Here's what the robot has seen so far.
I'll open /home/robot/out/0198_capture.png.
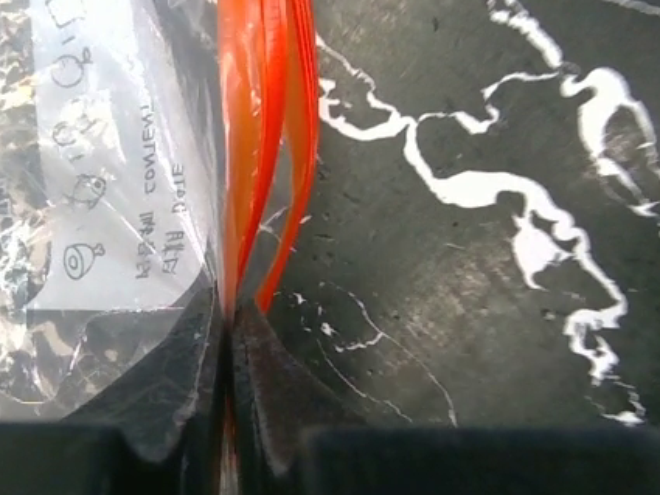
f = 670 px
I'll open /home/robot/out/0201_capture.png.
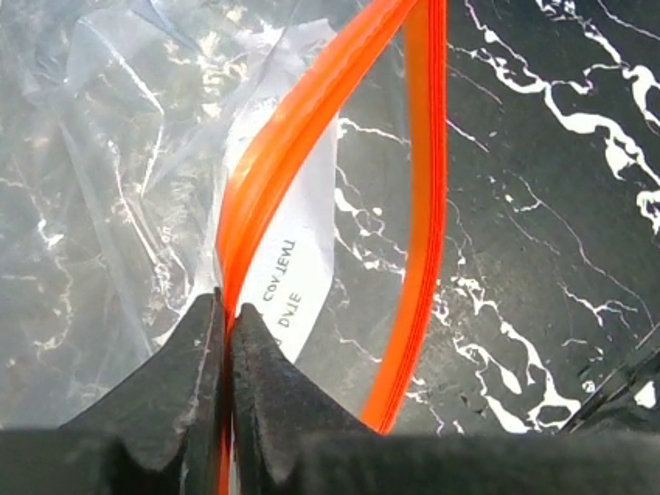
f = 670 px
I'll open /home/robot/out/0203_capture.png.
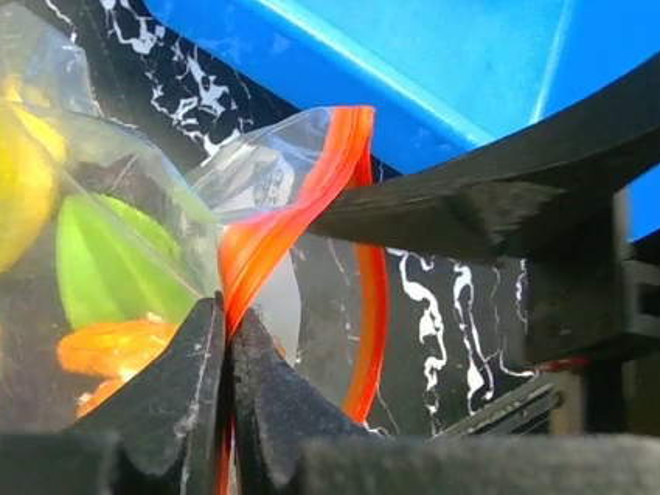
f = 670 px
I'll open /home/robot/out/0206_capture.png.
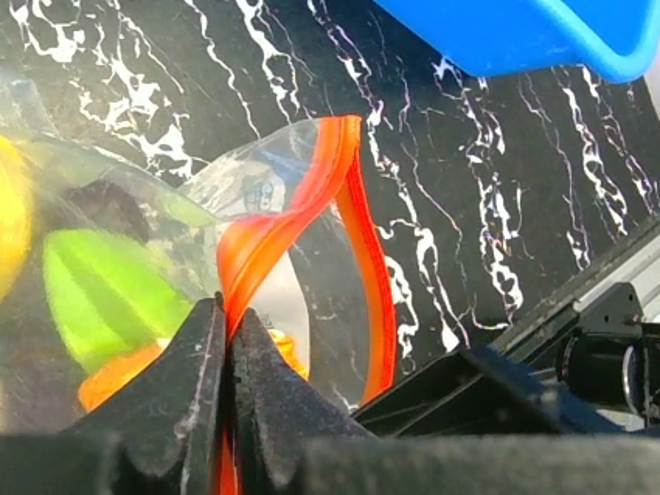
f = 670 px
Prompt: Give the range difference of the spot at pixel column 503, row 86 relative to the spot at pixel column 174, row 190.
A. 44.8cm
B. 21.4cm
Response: B.

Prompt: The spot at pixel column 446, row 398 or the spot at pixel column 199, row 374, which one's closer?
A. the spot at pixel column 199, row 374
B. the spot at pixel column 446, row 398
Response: A.

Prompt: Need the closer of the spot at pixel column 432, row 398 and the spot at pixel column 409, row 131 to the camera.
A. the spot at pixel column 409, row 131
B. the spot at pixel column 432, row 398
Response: B.

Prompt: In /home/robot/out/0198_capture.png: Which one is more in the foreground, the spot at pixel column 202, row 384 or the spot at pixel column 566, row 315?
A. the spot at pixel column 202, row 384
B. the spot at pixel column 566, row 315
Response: A.

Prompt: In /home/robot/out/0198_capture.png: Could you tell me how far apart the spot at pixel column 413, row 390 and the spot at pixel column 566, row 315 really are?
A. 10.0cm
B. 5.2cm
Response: B.

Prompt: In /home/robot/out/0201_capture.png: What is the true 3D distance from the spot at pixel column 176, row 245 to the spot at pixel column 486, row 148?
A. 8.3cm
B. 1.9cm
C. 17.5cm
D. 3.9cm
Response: C.

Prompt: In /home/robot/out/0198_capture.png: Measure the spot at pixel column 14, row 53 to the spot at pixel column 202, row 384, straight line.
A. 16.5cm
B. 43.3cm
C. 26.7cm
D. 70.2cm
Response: A.

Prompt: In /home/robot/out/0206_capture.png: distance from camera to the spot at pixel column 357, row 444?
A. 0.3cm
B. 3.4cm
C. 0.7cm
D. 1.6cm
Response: B.

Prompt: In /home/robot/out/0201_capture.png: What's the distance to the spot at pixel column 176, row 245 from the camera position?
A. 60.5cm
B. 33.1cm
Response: B.

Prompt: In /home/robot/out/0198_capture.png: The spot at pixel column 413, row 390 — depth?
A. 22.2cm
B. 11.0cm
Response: A.

